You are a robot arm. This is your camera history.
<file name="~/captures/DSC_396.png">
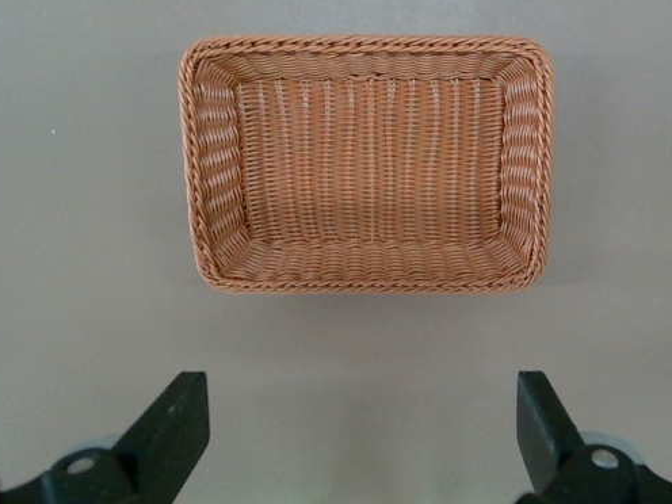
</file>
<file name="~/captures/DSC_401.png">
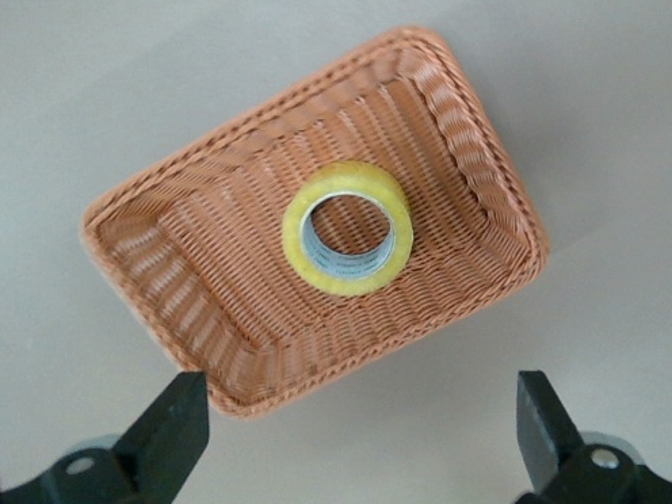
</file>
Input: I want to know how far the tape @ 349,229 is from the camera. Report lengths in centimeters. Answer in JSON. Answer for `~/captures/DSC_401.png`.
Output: {"estimate_cm": 49.9}
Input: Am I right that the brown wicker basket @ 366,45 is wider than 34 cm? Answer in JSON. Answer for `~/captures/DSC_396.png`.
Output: {"estimate": false}
